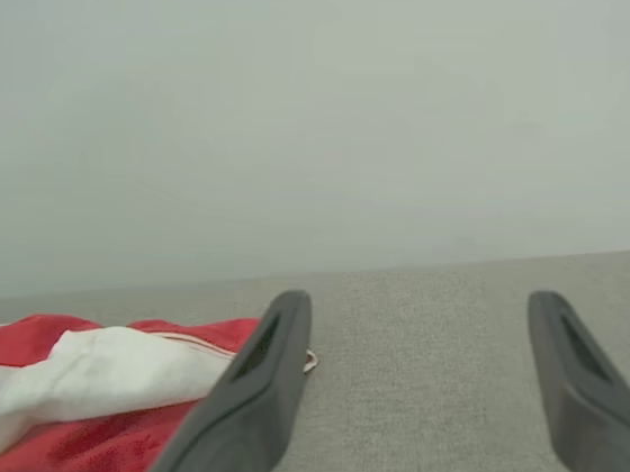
The nearer to the camera, of the point at [290, 134] and the point at [496, 416], is the point at [496, 416].
The additional distance from the camera to the point at [38, 62], beyond the point at [593, 80], is 8 cm.
Checking the point at [60, 451] against the point at [185, 153], the farther from the camera turns out to be the point at [185, 153].
